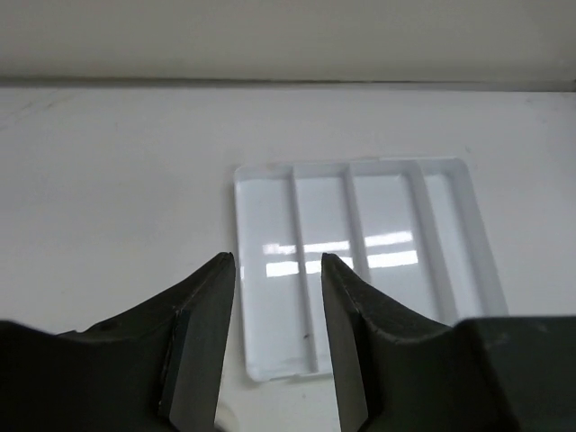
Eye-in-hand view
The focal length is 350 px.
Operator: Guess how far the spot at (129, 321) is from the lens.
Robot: About 7.6 cm
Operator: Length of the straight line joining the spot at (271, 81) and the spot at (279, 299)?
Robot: About 34.3 cm
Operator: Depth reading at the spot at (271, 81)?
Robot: About 56.2 cm
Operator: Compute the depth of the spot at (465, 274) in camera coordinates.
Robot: About 48.6 cm
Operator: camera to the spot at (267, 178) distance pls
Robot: About 49.4 cm
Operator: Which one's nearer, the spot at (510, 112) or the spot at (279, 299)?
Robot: The spot at (279, 299)
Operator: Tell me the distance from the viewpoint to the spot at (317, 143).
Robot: About 52.9 cm
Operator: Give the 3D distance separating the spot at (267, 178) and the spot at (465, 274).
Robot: About 30.6 cm
